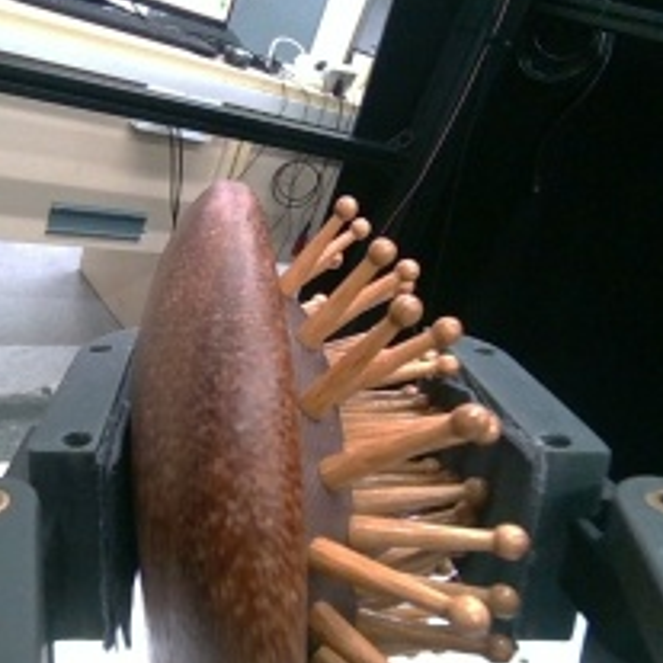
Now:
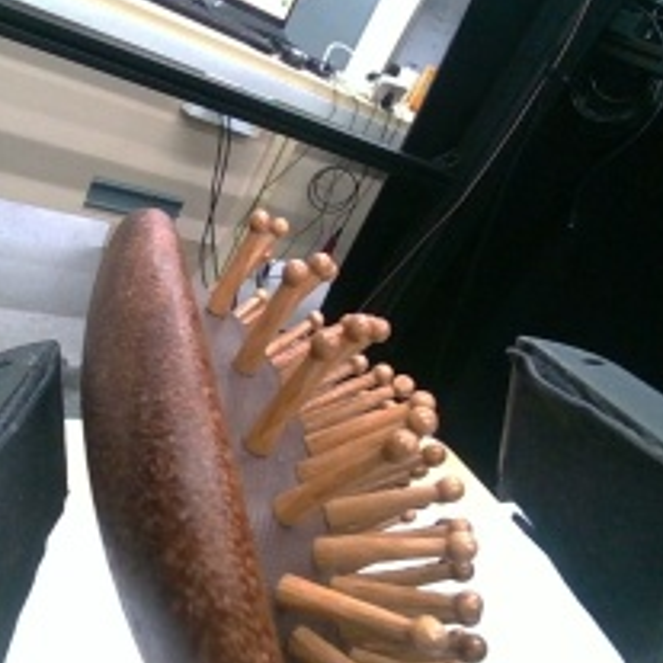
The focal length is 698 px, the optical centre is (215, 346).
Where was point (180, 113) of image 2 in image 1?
[130, 129]
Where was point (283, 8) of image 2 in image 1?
[222, 9]
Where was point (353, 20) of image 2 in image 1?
[310, 11]
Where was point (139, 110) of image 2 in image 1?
[89, 132]
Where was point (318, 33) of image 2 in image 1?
[274, 29]
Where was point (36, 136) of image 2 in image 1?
out of view
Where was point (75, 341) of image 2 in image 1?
[58, 368]
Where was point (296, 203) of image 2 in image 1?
[260, 202]
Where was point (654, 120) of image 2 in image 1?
[604, 72]
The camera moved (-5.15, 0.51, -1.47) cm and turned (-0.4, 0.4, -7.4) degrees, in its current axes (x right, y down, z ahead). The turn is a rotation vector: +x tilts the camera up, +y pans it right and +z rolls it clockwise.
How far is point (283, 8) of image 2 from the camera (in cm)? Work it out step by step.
In image 1: (222, 9)
Lens distortion: small
Corrected for the turn = (222, 9) rotated by (0.4, -0.4, 7.4) degrees = (261, 6)
Shift in x = 261 - 283 = -22 px
Pixels from centre = 261 - 215 = 46 px
Depth = (focal length * move right - pixels from centre * move ahead) / shift = (698 * (-5.15) - 46 * (-1.47)) / (-22) = (-3594.7 - (-67.62)) / (-22) = -3527.08 / (-22) = 160.3 cm
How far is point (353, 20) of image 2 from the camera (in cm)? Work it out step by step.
In image 1: (310, 11)
Lens distortion: small
Corrected for the turn = (310, 11) rotated by (0.4, -0.4, 7.4) degrees = (348, 20)
Shift in x = 348 - 353 = -5 px, too small to triangulate
Depth ~ 468.8 cm
